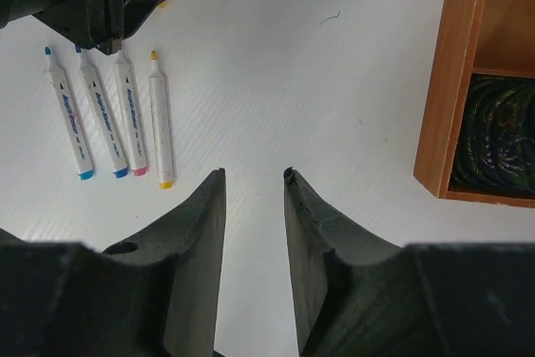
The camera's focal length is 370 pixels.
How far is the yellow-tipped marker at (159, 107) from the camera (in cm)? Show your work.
Real size ≈ 11.2 cm
Edge pixels: (155, 50), (167, 189)
Size in pixels = √((167 − 155)² + (189 − 50)²) = 140 px
Distance from the camera = focal length × real size ÷ size in pixels = 370 × 11.2 ÷ 140 = 29.6 cm
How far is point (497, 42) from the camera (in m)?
0.277
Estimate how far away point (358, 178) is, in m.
0.306
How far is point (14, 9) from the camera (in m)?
0.156
